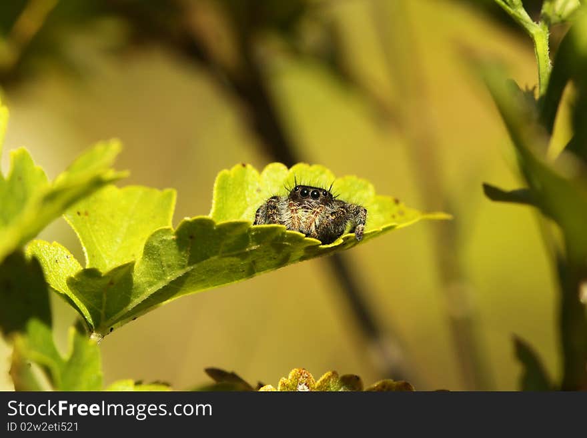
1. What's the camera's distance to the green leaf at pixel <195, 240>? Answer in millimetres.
78 millimetres.
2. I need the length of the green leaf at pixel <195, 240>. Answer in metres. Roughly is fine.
0.03 metres.
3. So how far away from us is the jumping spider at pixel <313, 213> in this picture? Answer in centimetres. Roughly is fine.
9 centimetres.
